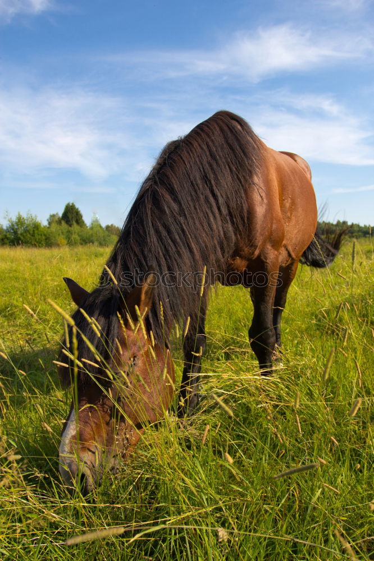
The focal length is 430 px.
From the lens, the horse seen at (171, 281) is about 5.1 ft away.
